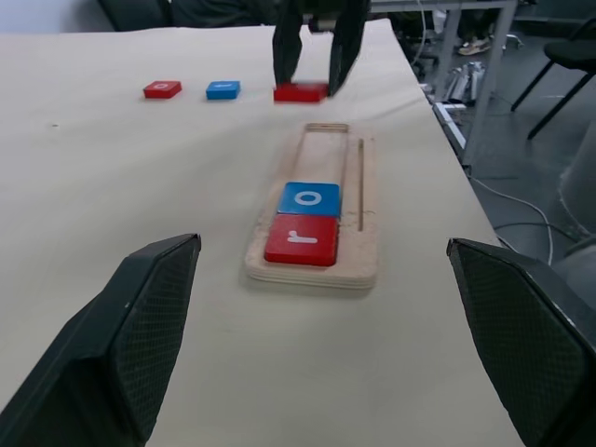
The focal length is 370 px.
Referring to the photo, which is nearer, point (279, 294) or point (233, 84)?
point (279, 294)

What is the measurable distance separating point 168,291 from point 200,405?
0.029 metres

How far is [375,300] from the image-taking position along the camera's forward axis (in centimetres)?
14.1

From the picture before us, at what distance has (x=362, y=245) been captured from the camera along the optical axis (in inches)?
6.19

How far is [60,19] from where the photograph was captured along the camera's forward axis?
3.692 feet

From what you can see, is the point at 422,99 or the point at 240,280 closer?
the point at 240,280

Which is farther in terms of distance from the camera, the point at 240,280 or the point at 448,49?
the point at 448,49

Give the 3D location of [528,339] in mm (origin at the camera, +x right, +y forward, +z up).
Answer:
(42, 67, -21)

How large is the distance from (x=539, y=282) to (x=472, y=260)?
20 millimetres

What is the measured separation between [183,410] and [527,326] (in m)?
0.072

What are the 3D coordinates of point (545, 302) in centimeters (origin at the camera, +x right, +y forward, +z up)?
(4.3, 6.3, -1.3)

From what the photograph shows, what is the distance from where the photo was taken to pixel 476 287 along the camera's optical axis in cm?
8.5

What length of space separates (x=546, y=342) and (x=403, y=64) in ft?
1.249

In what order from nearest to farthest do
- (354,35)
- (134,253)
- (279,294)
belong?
(134,253), (279,294), (354,35)

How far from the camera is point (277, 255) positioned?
0.149 metres

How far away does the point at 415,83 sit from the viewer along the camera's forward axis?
34.5 cm

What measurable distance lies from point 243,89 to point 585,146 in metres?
1.171

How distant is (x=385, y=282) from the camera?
148 mm

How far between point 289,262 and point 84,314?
9.4 cm

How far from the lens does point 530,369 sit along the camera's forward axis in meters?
0.066

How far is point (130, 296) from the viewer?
0.062m

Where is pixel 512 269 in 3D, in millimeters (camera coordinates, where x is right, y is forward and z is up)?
(42, 71, -9)

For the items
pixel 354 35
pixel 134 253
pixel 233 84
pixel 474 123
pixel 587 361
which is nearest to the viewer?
pixel 587 361
